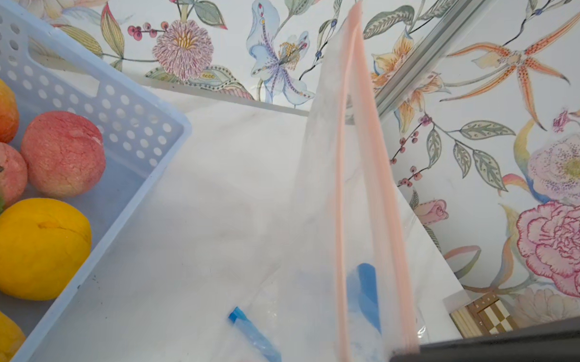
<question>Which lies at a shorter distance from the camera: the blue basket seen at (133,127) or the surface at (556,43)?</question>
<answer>the blue basket seen at (133,127)</answer>
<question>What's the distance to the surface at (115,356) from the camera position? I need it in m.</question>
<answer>roughly 0.227 meters</answer>
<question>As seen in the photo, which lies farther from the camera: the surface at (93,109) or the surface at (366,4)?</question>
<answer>the surface at (366,4)</answer>
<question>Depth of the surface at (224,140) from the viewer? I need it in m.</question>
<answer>roughly 0.457 meters</answer>
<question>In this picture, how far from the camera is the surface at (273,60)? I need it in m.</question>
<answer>roughly 0.587 meters</answer>
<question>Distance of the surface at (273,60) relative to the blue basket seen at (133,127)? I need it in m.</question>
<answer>roughly 0.339 meters</answer>
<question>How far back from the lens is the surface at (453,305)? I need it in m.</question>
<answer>roughly 0.531 meters</answer>
